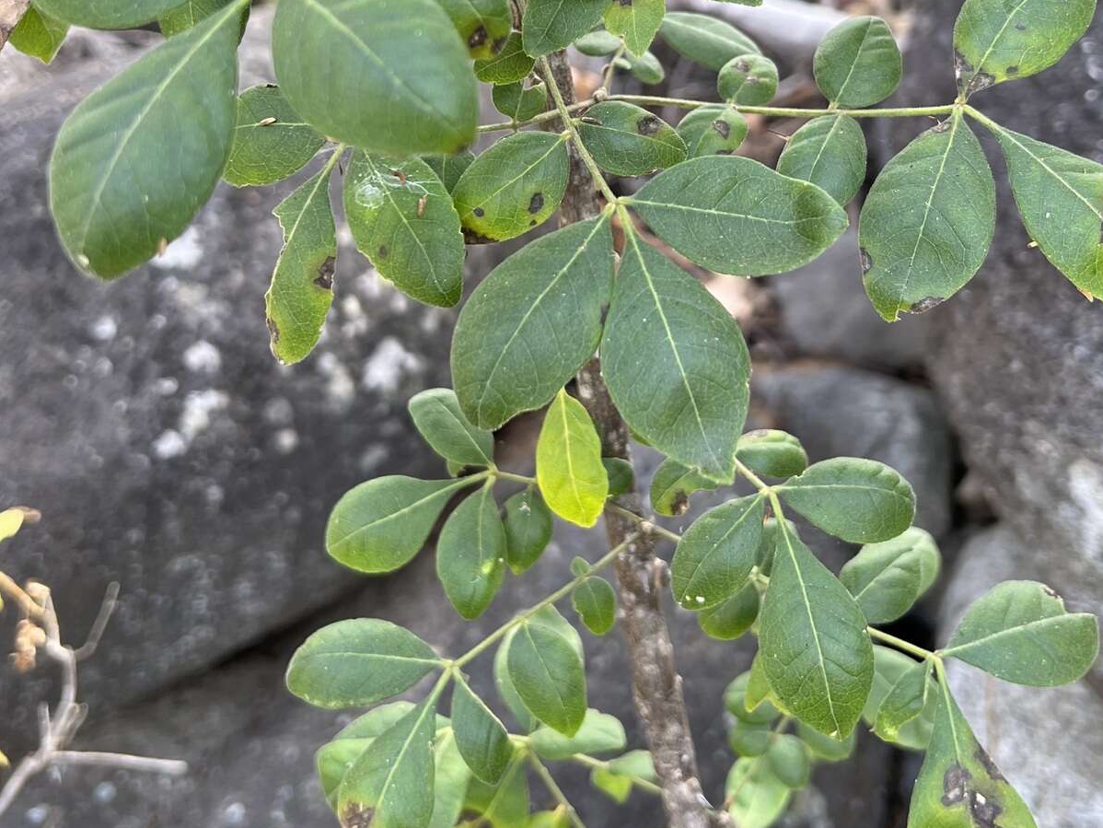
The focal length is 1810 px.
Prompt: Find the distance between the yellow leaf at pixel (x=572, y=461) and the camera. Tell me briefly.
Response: Its depth is about 11.6 inches.

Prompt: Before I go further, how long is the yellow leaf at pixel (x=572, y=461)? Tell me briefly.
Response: Approximately 0.8 inches.

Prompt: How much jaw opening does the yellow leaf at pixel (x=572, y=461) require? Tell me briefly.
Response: Around 0.4 inches, I'd say.

